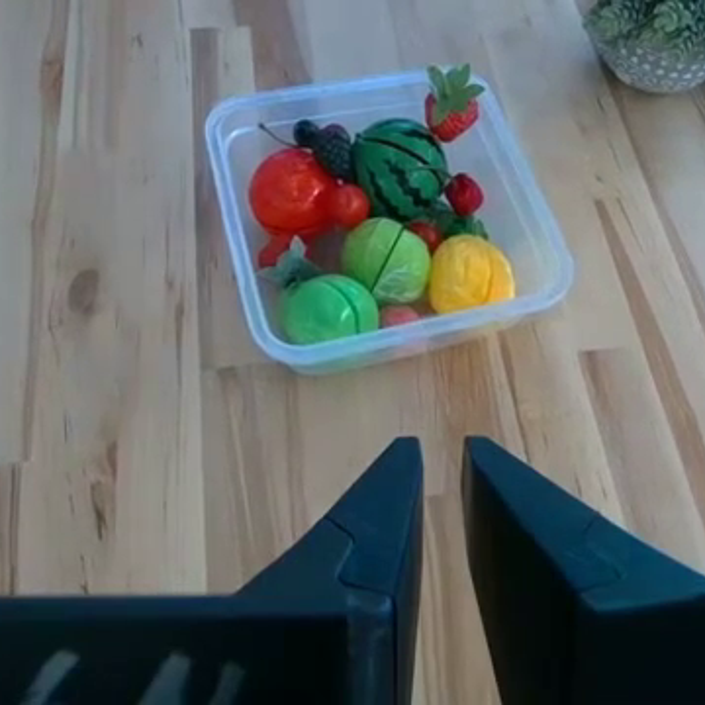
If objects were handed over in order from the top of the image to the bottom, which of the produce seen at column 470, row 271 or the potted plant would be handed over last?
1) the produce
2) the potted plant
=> 1
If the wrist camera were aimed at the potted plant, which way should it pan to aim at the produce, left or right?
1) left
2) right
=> 1
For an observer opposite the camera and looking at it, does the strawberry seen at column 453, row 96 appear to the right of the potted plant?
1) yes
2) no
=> 1
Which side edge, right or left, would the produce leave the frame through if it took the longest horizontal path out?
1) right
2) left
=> 2
